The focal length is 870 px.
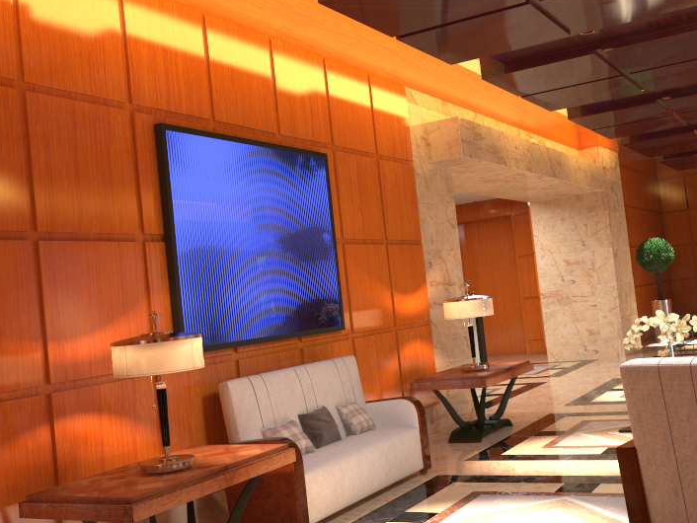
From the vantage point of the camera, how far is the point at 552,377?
1229cm

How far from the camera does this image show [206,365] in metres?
5.66

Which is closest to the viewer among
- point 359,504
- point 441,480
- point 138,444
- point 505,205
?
point 138,444

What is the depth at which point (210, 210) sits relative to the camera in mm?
5786

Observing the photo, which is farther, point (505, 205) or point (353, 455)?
point (505, 205)

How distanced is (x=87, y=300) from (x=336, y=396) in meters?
2.19

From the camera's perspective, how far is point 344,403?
6.45 metres

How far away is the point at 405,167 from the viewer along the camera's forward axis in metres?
8.58

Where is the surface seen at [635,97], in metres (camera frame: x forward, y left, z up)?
(10.15, -3.35, 1.92)

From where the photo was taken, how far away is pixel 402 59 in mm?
8874

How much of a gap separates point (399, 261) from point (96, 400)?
3959 mm

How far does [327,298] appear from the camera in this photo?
6933 millimetres

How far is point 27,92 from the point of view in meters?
4.64

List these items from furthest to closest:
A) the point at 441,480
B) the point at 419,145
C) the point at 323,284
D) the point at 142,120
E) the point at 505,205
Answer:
the point at 505,205 → the point at 419,145 → the point at 323,284 → the point at 441,480 → the point at 142,120

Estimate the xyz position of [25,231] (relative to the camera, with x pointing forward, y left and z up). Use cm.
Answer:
(455, 168, 16)

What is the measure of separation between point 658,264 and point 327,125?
34.7 ft

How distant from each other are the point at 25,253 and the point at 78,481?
1188 millimetres

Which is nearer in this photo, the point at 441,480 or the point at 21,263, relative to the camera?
the point at 21,263

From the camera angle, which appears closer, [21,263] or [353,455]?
[21,263]

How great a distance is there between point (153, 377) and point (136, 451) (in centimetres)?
45

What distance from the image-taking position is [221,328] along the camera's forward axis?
5.75 metres

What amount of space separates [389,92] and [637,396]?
17.1ft

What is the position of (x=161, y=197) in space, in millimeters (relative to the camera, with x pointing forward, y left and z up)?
(5449, 1163, 396)
